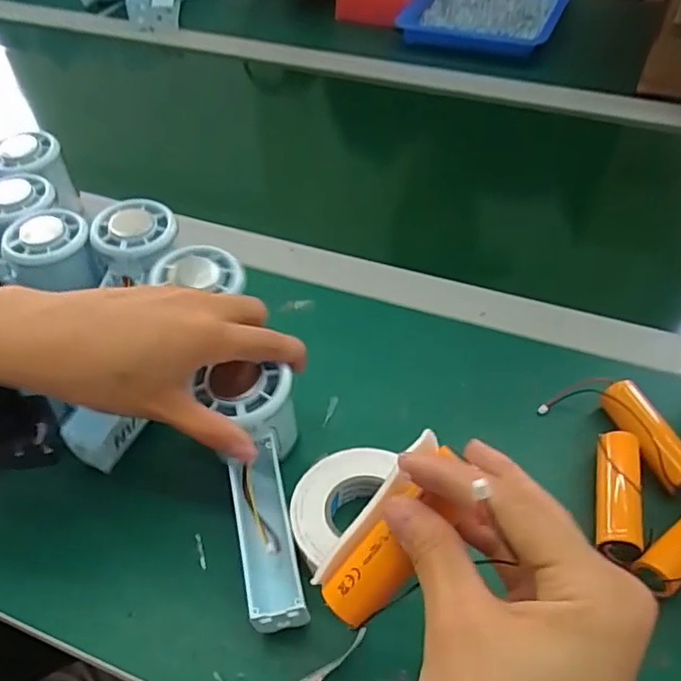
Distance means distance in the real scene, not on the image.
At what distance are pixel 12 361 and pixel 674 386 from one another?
1.275ft

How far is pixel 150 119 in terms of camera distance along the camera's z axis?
122.2 centimetres

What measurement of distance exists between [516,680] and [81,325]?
221mm

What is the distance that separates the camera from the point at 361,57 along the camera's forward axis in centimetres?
75.7

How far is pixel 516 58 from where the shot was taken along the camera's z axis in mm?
728

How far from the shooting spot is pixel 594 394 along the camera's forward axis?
370 mm

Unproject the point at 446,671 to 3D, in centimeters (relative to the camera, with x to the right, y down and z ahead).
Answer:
(2.8, 9.0, 14.5)

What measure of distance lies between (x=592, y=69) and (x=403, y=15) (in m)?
0.224

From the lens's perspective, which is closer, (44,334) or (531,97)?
(44,334)

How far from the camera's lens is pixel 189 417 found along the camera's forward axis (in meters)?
0.279

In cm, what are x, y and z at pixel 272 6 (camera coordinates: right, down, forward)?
(-9.3, -41.9, 87.6)

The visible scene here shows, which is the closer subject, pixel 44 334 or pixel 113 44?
pixel 44 334

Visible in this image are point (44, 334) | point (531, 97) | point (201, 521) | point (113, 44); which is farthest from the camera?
point (113, 44)

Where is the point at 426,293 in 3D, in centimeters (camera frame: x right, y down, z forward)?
(6.5, -2.9, 47.7)

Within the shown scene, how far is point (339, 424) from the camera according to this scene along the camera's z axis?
1.435 feet

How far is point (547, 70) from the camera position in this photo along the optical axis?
0.714 m

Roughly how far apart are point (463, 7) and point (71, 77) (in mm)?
762

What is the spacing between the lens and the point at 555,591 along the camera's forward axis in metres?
0.151

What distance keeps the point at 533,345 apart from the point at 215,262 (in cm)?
21.9

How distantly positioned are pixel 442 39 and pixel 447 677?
751 millimetres

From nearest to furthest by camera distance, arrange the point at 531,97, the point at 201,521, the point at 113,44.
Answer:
1. the point at 201,521
2. the point at 531,97
3. the point at 113,44

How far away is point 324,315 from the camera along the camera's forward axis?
45.2 centimetres
